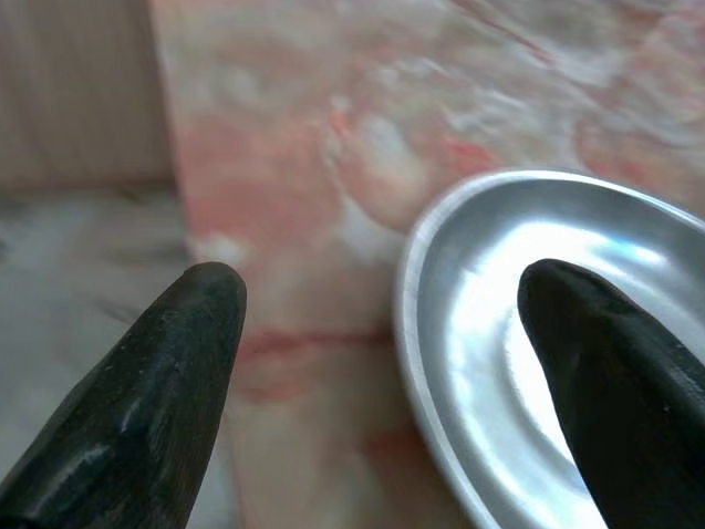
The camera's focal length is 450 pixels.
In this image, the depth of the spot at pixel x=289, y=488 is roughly 139 millimeters.
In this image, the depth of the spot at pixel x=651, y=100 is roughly 371 millimeters.
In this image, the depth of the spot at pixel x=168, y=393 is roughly 62 millimeters.
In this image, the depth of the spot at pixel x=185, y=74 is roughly 268 millimeters.
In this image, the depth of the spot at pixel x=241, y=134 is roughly 241 millimeters.
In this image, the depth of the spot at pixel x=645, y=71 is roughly 410 millimeters.
